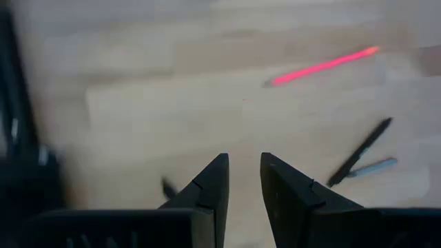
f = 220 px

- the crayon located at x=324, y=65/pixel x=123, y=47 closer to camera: pixel x=123, y=47
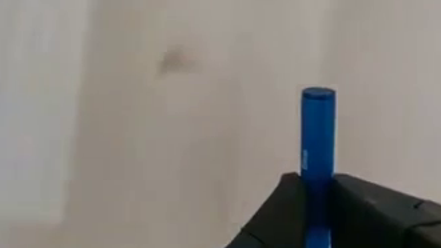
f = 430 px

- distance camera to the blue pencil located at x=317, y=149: 3.7 inches
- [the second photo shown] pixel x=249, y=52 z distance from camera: 9.8 inches
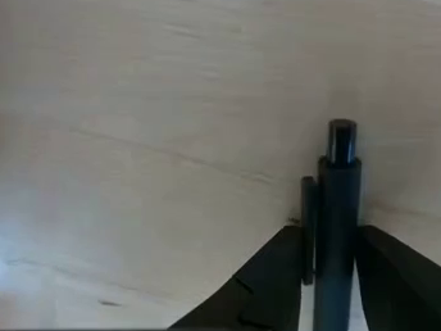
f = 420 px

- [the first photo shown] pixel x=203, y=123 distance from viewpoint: 11.4 inches
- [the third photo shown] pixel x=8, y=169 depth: 4.7 inches
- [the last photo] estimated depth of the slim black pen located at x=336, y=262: 3.9 inches
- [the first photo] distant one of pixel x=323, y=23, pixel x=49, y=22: pixel x=323, y=23
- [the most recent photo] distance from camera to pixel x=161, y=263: 4.7 inches
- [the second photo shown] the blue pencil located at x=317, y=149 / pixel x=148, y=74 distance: 6.9 inches
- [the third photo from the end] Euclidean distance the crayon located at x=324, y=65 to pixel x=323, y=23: 2.4 inches
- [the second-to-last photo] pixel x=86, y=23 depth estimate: 10.2 inches
